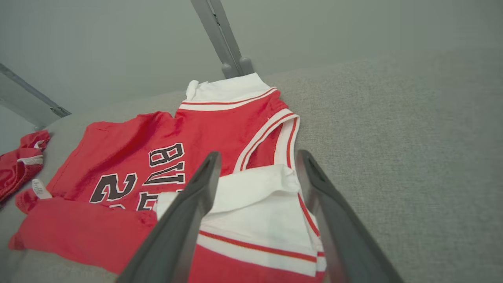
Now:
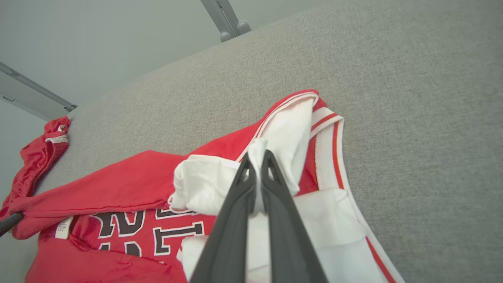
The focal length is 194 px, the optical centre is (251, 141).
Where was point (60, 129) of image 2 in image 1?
[37, 146]
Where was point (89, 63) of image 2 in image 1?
[84, 72]
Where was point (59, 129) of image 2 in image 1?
[36, 146]
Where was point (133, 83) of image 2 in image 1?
[123, 110]
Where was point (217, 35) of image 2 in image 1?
[218, 66]
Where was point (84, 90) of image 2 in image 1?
[75, 95]
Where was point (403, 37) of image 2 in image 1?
[403, 132]
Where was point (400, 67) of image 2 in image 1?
[397, 167]
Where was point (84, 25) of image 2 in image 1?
[85, 36]
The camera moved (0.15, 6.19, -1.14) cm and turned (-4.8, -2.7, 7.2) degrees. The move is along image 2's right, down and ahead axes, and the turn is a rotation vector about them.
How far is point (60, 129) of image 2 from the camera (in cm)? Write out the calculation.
Match in image 1: (37, 146)
Lens distortion: too large to triangulate
Estimated depth ≈ 44.5 cm
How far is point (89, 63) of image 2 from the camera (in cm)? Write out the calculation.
Match in image 1: (84, 72)
Lens distortion: too large to triangulate
Estimated depth ≈ 77.8 cm
